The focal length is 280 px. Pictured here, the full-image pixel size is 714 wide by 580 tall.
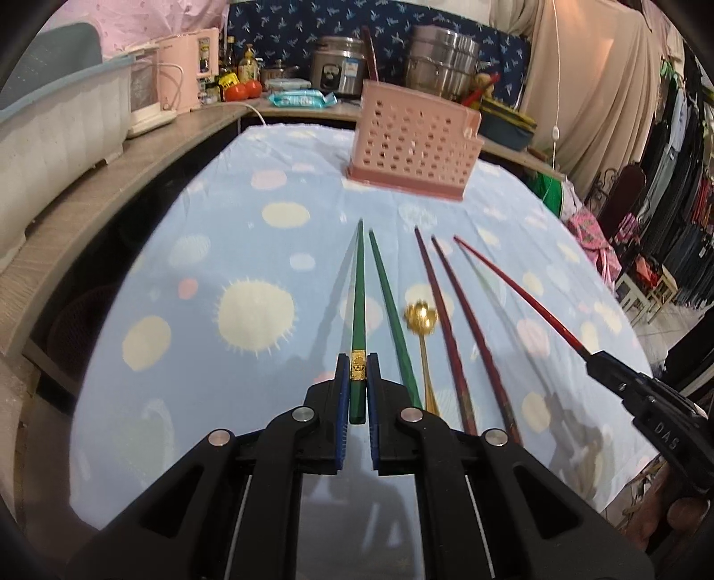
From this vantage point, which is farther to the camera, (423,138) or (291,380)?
(423,138)

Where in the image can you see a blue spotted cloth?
[250, 312]

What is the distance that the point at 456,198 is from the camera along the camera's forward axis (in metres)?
0.393

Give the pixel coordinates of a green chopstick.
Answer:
(358, 304)

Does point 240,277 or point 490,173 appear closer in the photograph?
point 240,277

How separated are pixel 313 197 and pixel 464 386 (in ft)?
0.873

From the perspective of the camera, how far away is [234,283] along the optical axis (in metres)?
0.214

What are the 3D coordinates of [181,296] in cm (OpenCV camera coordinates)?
(-14.7, 0.6, 19.5)

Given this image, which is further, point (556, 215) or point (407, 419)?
point (556, 215)

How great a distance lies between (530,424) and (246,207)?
0.357 m

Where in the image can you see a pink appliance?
[187, 67]

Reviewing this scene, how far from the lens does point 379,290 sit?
0.238 meters

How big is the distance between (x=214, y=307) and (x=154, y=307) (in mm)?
58

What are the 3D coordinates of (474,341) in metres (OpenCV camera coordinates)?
(0.099, 0.044, 0.215)

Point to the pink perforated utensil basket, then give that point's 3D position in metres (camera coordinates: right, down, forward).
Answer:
[412,140], at (0.074, -0.201, 0.327)

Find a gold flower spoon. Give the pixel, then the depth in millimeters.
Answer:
[421, 319], 212 millimeters

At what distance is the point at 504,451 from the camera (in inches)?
2.21

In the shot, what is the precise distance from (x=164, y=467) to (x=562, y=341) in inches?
14.33

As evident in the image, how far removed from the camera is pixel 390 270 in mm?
257

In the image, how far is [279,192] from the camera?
31.9 centimetres

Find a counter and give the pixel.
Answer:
(89, 188)

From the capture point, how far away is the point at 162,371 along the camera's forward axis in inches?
5.96

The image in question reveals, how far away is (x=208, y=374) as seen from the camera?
0.160 m
